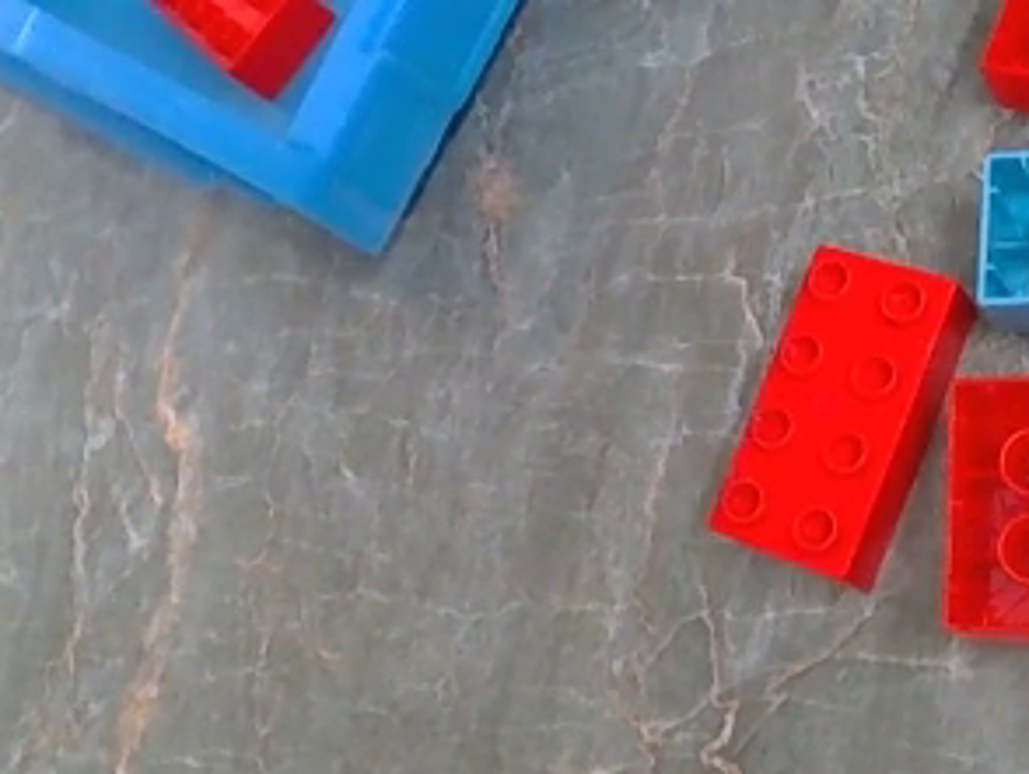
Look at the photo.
Can I get the width of one of the red bricks?
1. 0.061 m
2. 0.034 m
2
How long would one of the red bricks be if I held it up to a ruler?
1. 0.064 m
2. 0.134 m
1
Please tell me the depth of the red bricks as seen from the camera.
1. 0.274 m
2. 0.469 m
1
